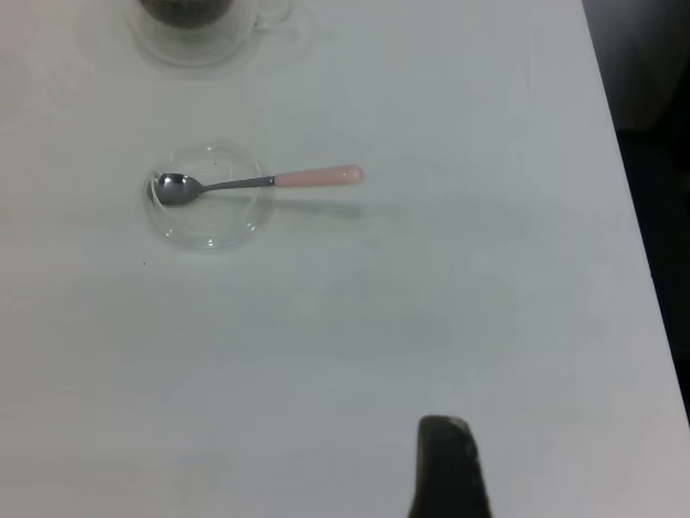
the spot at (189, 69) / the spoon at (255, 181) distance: 11.3 centimeters
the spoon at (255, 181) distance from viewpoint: 53.5 centimeters
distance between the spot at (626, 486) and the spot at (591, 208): 18.9 centimeters
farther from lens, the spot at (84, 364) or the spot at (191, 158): the spot at (191, 158)
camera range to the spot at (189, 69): 57.9 centimeters
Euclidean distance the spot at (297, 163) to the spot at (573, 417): 24.6 centimeters
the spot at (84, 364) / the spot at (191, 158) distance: 16.2 centimeters
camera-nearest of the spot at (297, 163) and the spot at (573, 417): the spot at (573, 417)
